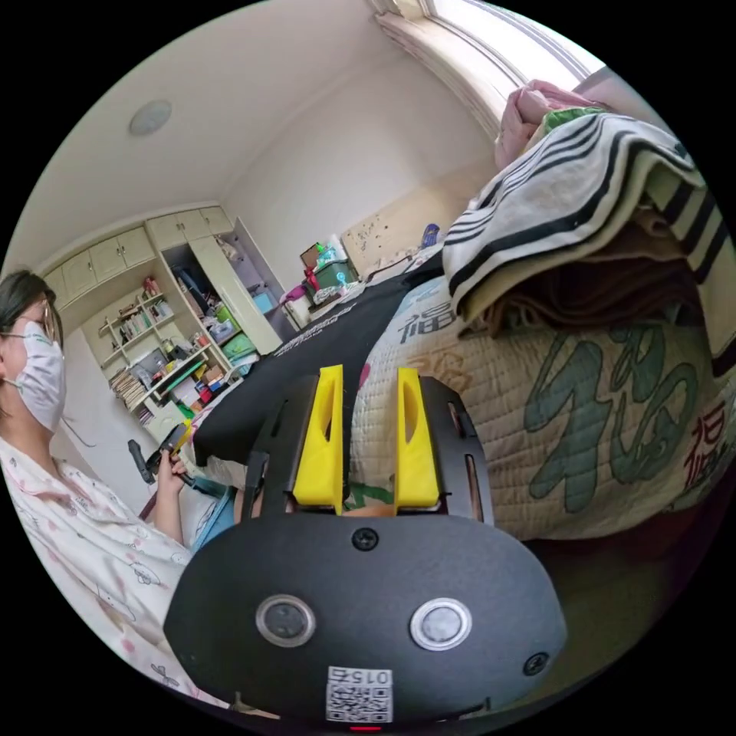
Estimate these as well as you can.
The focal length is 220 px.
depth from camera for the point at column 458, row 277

The depth is 21.6 centimeters.

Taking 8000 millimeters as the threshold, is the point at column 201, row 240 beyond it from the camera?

no

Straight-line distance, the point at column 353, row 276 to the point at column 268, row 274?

It's about 208.4 centimeters.

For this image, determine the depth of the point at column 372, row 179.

Depth: 262.8 centimeters.

